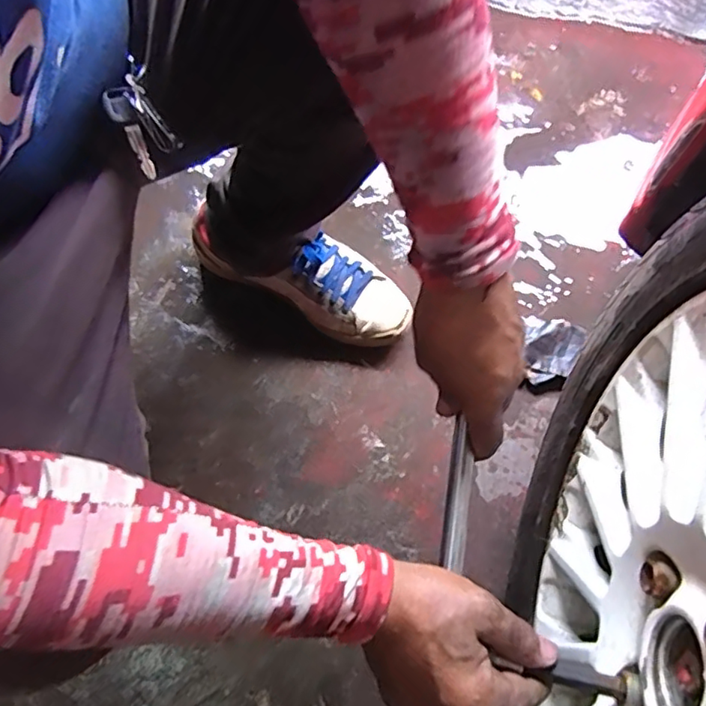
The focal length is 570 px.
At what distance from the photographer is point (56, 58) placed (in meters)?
0.318

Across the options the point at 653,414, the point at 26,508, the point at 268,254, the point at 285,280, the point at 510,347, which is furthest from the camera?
the point at 285,280

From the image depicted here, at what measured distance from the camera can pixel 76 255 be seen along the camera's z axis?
367mm

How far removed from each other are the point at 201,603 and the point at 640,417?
13.03 inches

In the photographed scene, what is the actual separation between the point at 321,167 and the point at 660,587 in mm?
388

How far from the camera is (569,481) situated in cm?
51.3

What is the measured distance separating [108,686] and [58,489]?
365 millimetres

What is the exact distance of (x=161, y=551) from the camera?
28.3cm

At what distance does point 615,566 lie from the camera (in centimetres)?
38.0

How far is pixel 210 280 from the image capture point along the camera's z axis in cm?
72.8

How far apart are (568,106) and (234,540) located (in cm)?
86.4

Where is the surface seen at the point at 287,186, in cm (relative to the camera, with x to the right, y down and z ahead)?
(-5.9, -14.9, 50.9)

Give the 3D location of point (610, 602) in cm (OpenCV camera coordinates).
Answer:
(17.3, 16.7, 38.2)

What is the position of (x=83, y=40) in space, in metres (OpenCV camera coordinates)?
(-0.161, -0.188, 0.341)

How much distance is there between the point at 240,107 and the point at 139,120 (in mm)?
123

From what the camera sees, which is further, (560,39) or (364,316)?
(560,39)

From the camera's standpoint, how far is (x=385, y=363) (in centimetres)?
68.7

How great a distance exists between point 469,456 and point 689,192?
0.938 ft

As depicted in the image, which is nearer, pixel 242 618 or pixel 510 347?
pixel 242 618

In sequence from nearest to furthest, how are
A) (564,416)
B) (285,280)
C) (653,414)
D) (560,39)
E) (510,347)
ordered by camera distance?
(510,347)
(653,414)
(564,416)
(285,280)
(560,39)

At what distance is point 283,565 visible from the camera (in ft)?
1.025

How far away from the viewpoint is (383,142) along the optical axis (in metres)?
0.305

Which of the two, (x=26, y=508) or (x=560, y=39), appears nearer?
(x=26, y=508)
